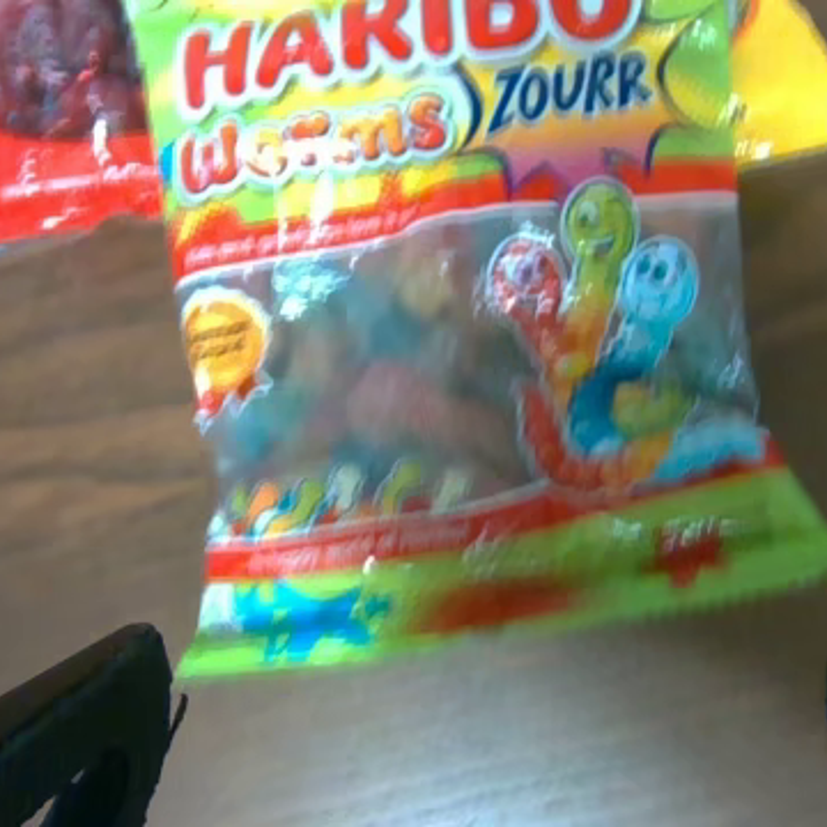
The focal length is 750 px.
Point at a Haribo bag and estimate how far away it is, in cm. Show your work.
Location: (451, 198)
Opposite edges: (184, 337), (741, 295)
Size in pixels = √((741 - 184)² + (337 - 295)²) = 559 px
True size ≈ 12.9 cm
Distance from the camera = focal length × true size / size in pixels = 750 × 12.9 / 559 = 17.3 cm
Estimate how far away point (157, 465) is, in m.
0.196
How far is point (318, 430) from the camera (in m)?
0.169
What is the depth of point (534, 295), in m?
0.164
